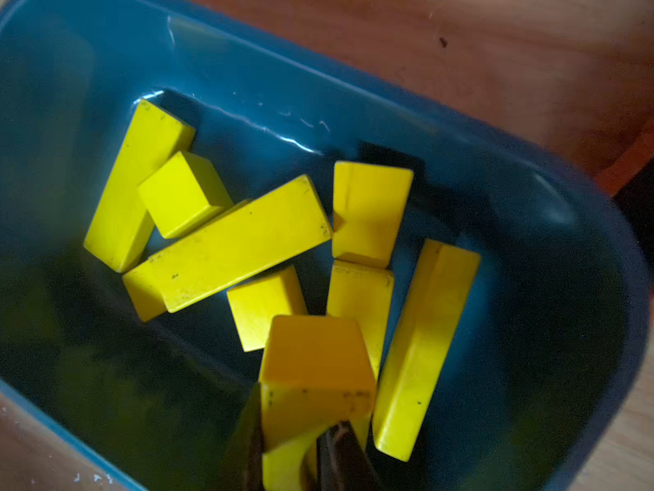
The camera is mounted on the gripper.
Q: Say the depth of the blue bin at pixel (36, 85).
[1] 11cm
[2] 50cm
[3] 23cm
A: [1]
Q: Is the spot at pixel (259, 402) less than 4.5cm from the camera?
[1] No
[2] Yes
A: [1]
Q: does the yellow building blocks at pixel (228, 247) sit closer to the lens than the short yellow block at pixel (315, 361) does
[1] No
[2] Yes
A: [1]
